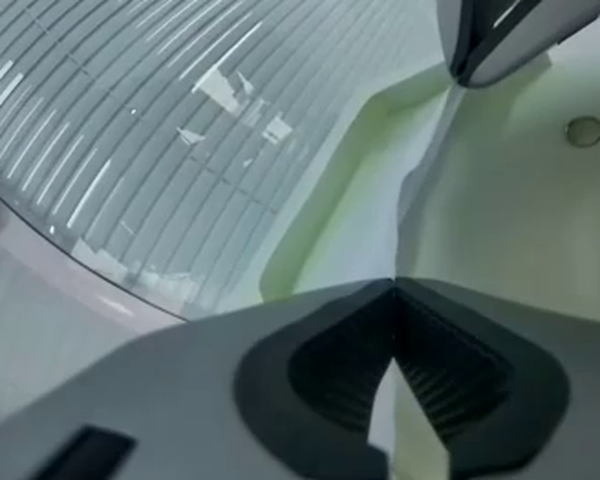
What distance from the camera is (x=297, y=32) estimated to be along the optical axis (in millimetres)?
305

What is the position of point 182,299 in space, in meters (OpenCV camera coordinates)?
(-0.115, 0.061, 0.289)

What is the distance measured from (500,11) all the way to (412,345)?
171 mm

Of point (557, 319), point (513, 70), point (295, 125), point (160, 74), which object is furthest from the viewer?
point (295, 125)

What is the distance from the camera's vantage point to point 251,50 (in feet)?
0.946

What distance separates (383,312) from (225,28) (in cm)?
33.9

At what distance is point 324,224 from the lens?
0.915ft

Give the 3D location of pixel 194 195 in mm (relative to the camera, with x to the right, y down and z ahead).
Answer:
(-107, -41, 288)

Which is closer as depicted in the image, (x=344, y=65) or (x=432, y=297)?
(x=432, y=297)

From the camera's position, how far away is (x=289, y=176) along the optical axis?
0.329m

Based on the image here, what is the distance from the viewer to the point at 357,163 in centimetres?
27.5

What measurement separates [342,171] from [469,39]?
183 mm

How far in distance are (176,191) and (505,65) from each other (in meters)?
0.295

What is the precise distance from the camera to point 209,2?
10.09 inches

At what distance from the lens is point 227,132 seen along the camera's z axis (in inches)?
11.56

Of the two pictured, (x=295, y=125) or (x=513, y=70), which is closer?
(x=513, y=70)

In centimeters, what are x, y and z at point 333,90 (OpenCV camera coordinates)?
(3.8, -20.1, 34.0)

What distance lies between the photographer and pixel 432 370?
89 mm

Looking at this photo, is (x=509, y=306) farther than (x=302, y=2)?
No

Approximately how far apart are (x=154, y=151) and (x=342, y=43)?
0.294m

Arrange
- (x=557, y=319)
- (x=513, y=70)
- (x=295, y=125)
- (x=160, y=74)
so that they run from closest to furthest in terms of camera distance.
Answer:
(x=557, y=319) → (x=513, y=70) → (x=160, y=74) → (x=295, y=125)

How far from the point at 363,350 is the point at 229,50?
327 mm

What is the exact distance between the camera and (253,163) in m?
0.310
